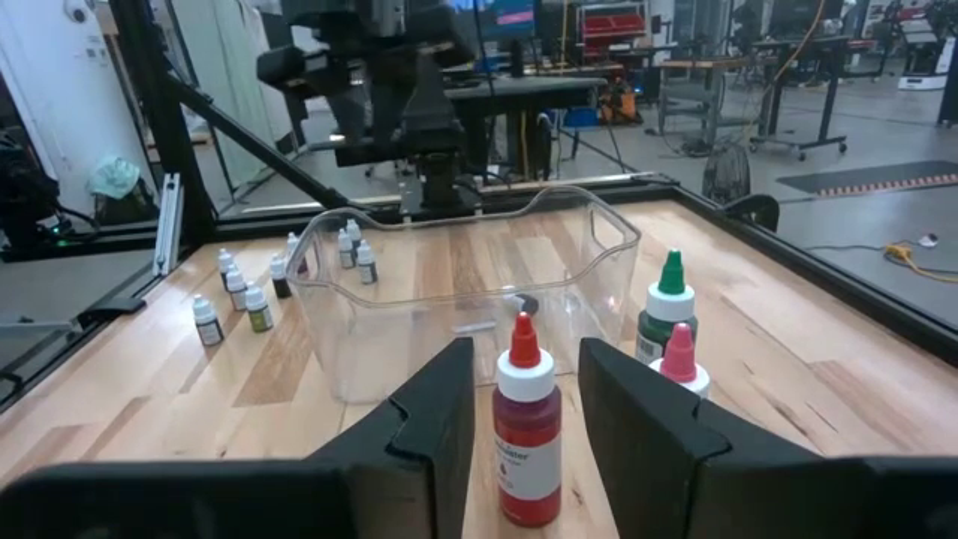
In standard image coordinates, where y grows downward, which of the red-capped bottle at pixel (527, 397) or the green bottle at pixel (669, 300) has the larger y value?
The red-capped bottle.
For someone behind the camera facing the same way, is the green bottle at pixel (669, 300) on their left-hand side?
No.
